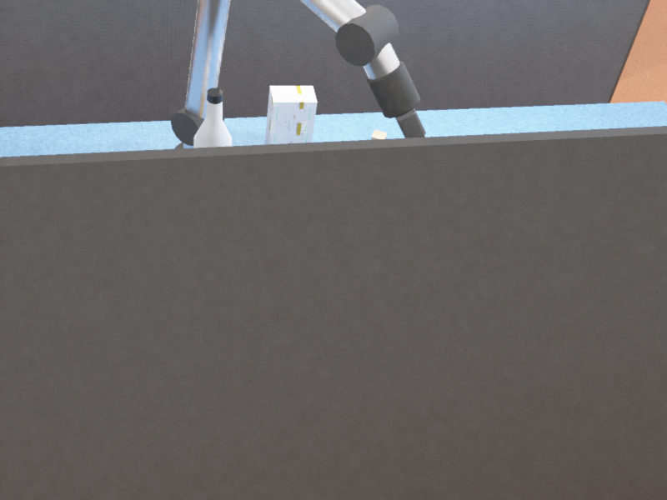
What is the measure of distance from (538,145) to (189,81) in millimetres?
809

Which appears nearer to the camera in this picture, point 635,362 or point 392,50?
point 392,50

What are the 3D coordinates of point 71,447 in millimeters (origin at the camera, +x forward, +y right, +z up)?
(1699, -475, -359)

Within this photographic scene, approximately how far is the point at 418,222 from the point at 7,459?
85.4 centimetres

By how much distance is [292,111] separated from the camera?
2.067m

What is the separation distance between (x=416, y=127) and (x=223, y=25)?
457 mm

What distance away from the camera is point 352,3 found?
1.620 meters

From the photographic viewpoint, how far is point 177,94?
246.4cm

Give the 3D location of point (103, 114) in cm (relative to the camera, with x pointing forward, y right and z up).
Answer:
(245.5, -60.1, 35.5)

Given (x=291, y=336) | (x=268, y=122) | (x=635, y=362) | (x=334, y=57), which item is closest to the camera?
(x=291, y=336)

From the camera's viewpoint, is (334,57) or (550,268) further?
(334,57)

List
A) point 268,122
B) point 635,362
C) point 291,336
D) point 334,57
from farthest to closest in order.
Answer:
point 334,57 → point 268,122 → point 635,362 → point 291,336

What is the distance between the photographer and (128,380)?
1.603 meters

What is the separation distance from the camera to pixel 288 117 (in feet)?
6.819

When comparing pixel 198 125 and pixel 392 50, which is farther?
pixel 198 125

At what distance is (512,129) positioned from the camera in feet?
7.744

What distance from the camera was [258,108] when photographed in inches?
100.64

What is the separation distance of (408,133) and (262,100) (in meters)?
0.958

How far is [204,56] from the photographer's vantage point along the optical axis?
1868 mm

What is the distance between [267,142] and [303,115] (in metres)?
0.124

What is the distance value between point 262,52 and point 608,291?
1.144 metres

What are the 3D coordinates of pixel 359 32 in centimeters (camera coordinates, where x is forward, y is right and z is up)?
(158.7, 4.4, 36.9)

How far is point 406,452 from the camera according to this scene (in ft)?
6.493
